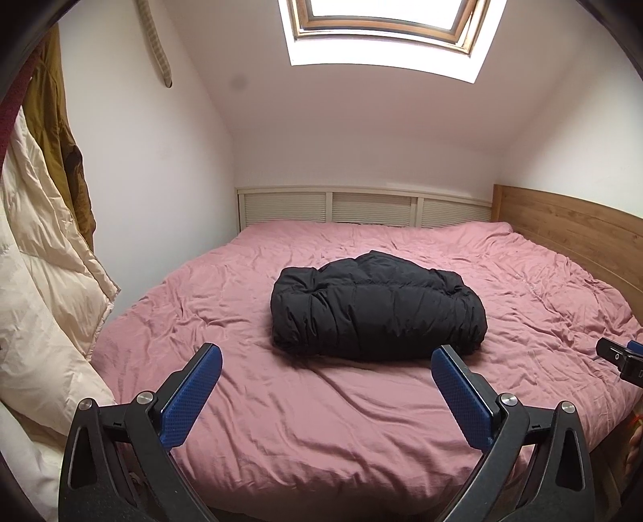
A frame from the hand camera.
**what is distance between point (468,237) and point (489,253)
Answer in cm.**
~20.7 cm

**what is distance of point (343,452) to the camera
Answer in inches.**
~10.8 in

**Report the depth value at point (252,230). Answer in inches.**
~61.9 in

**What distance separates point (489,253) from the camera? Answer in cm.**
~117.4 cm

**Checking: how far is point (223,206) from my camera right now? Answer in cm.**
~173.3 cm

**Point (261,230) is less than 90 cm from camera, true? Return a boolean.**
False

